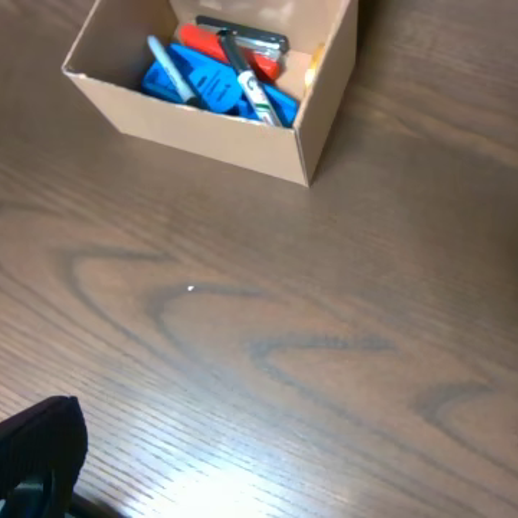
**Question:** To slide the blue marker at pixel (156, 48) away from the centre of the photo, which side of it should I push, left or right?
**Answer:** right

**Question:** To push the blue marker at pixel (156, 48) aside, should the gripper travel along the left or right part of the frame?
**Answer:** left

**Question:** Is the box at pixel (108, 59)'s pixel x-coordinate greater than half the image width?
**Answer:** no

